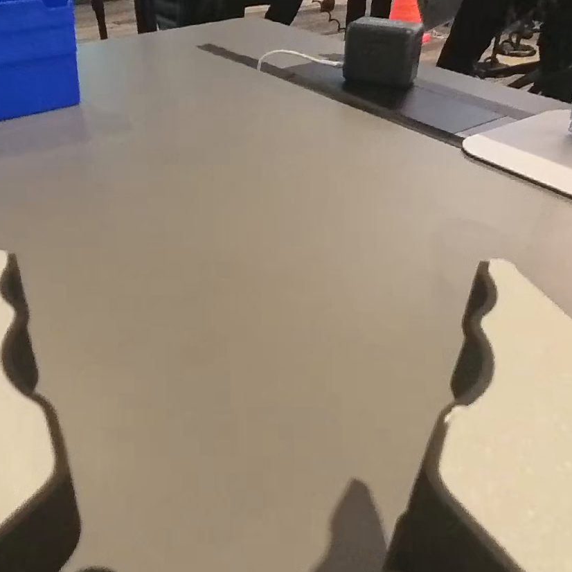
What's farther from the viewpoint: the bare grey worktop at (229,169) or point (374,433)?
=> The more distant is the bare grey worktop at (229,169).
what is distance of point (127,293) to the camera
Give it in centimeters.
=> Roughly 30.9 cm.
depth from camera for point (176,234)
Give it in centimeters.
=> It's roughly 36.4 cm from the lens.
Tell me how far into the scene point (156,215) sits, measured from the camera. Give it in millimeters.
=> I'd estimate 381 mm.
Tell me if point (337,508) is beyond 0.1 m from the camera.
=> Yes.
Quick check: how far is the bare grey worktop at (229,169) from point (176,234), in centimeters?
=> Roughly 10.4 cm.
